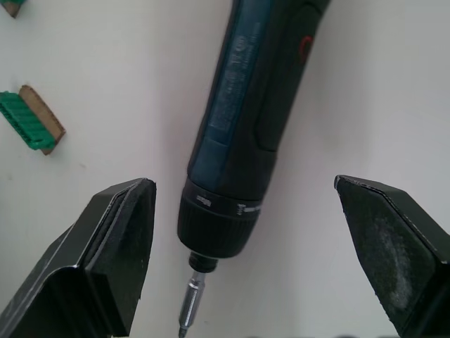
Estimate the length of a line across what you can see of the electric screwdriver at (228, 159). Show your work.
True span ~ 4.0 cm
Edge pixels: (193, 148), (272, 174)
Span in the image = sqrt((272 - 193)**2 + (174 - 148)**2) = 83 px
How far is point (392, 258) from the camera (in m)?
0.070
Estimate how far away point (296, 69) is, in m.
0.116
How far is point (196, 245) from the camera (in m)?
0.134
